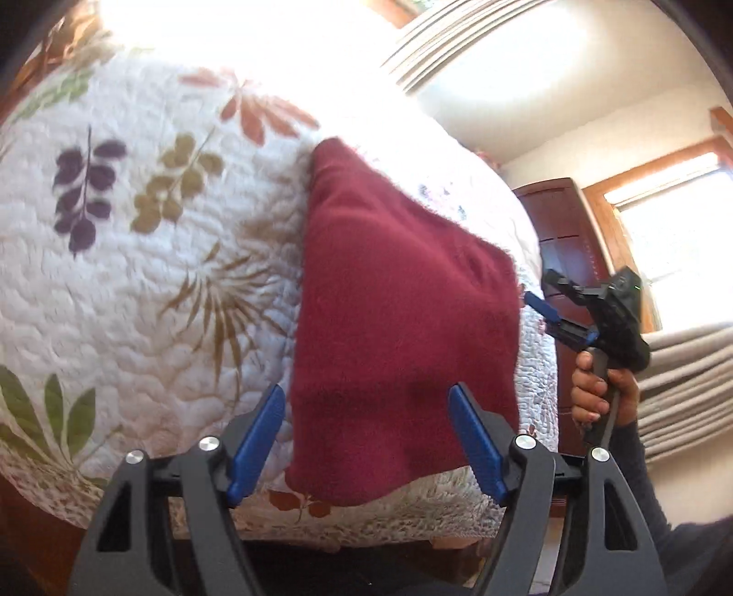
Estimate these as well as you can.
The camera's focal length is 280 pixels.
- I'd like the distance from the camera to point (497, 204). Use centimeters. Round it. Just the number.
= 107
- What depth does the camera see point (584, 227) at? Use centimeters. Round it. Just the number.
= 113
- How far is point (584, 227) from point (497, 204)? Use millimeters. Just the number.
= 612
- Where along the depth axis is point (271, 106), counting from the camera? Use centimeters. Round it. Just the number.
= 24
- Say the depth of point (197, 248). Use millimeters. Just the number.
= 180
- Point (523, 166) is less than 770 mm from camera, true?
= no
